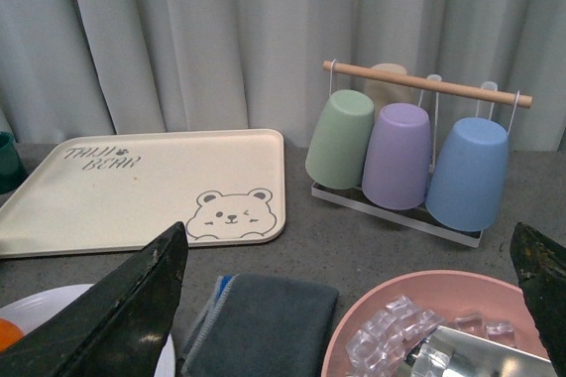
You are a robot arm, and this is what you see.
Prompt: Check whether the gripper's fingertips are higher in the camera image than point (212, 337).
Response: Yes.

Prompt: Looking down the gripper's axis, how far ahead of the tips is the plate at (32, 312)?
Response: Estimated 16.7 centimeters.

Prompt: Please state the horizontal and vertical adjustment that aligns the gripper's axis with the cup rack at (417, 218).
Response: It's 12.8 centimeters to the right and 26.1 centimeters down.

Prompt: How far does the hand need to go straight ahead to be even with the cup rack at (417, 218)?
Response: 30.8 centimeters or so.

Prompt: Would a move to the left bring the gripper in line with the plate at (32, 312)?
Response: Yes

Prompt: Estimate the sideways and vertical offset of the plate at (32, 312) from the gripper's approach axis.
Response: Aligning the claw with the plate at (32, 312) in the end effector's frame takes 27.4 centimeters to the left and 25.8 centimeters down.

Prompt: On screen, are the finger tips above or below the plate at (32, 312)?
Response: In the image, the finger tips are above the plate at (32, 312).

